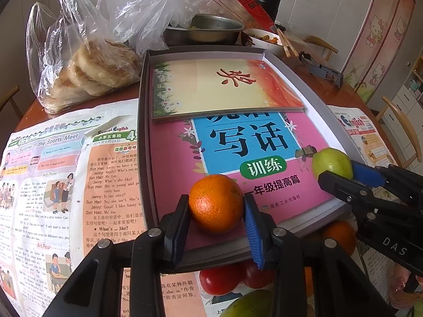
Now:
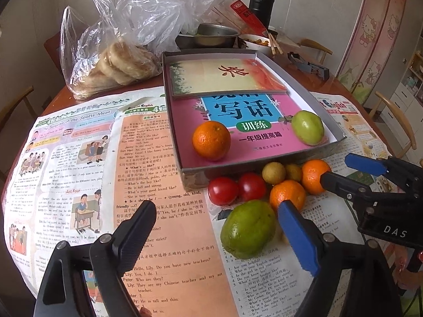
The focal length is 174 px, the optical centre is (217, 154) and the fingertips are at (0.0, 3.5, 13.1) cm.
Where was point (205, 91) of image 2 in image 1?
[197, 111]
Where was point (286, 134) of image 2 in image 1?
[305, 177]
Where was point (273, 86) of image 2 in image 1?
[287, 100]
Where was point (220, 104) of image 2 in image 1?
[218, 132]
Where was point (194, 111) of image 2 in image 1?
[181, 143]
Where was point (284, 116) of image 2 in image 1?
[302, 147]
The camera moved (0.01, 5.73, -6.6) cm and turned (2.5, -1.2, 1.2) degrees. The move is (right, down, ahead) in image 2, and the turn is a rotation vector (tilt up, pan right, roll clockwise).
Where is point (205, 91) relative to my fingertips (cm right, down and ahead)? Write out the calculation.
In image 1: (197, 111)
Lens distortion: too large to triangulate
Depth ≈ 25.4 cm
Right of the camera ≈ -1.9 cm
Down from the camera ≈ -9.6 cm
Offset = (right, down, depth) − fingertips = (-1.9, -9.6, 25.4) − (0.0, 3.5, 13.1) = (-1.9, -13.1, 12.3) cm
Would closing now pinch that exact spot? no
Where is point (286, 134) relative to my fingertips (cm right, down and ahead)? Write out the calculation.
In image 1: (305, 177)
Lens distortion: too large to triangulate
Depth ≈ 22.4 cm
Right of the camera ≈ 9.4 cm
Down from the camera ≈ -2.8 cm
Offset = (right, down, depth) − fingertips = (9.4, -2.8, 22.4) − (0.0, 3.5, 13.1) = (9.4, -6.3, 9.3) cm
Would closing now pinch that exact spot? no
